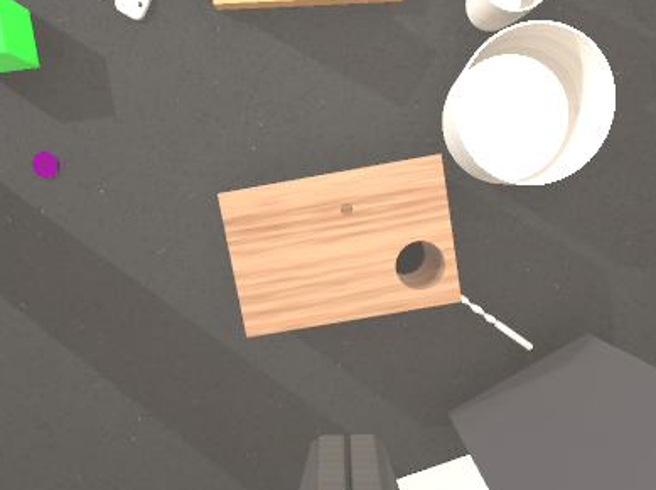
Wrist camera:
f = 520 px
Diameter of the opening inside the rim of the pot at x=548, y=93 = 3.9 inches
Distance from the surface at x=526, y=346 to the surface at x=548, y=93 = 7.6 inches
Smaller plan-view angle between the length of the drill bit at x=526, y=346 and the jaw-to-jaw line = 37°
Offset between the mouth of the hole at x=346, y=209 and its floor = 0.3 inches
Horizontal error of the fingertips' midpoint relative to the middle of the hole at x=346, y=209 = 2.0 inches
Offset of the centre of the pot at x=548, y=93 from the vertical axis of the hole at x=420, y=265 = 5.0 inches
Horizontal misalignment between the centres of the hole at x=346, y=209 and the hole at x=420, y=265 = 2.3 inches
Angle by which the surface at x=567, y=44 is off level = 87°
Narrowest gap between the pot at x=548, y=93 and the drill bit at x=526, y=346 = 3.4 inches
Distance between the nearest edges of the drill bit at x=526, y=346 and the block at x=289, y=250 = 0.5 inches
